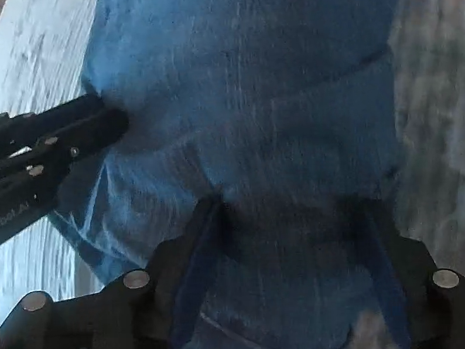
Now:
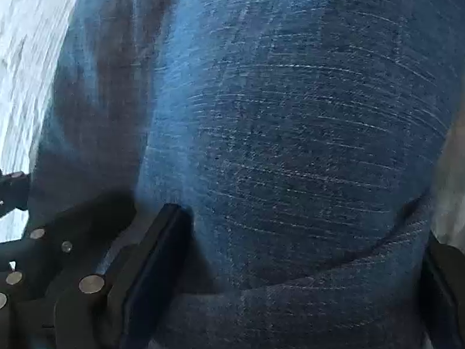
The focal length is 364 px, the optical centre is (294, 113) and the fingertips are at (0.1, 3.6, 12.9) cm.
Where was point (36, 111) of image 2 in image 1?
[58, 91]
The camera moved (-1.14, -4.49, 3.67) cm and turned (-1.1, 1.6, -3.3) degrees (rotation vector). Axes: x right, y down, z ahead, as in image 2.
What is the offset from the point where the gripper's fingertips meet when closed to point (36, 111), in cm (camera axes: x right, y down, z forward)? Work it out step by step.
In image 1: (58, 91)
Lens distortion: too large to triangulate
Depth by eye ≈ 25.5 cm
Right of the camera ≈ -22.2 cm
Down from the camera ≈ -0.1 cm
Offset = (right, down, depth) - fingertips = (-22.2, -0.1, 25.5) - (0.1, 3.6, 12.9) = (-22.3, -3.7, 12.6) cm
Between the fingers? no
